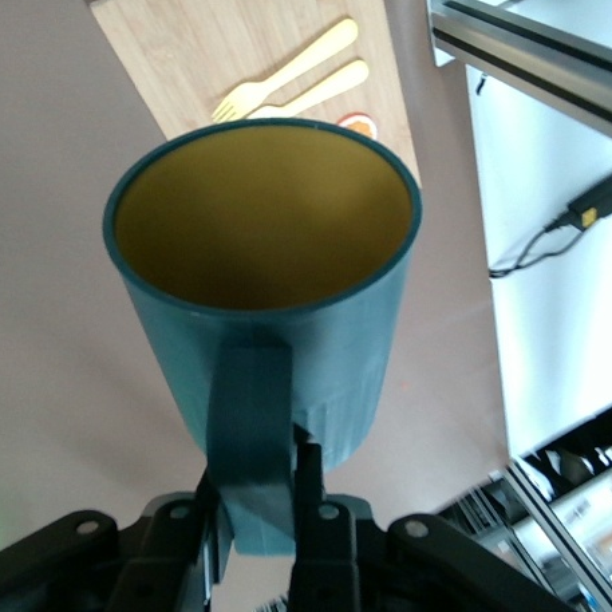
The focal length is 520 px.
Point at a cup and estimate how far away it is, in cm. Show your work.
Location: (260, 236)
Endpoints: (222, 124), (359, 443)
Size in pixels = sqrt((359 - 222)**2 + (443 - 124)**2) = 347 px
True size ~ 10.7 cm
Distance from the camera = focal length * true size / size in pixels = 520 * 10.7 / 347 = 16.0 cm
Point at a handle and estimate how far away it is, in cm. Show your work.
Location: (340, 35)
Endpoints: (265, 84), (357, 25)
Size in pixels = sqrt((357 - 265)**2 + (84 - 25)**2) = 109 px
True size ~ 10.0 cm
Distance from the camera = focal length * true size / size in pixels = 520 * 10.0 / 109 = 47.7 cm
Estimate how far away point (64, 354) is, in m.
0.617
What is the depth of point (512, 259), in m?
0.828
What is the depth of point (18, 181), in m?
0.474
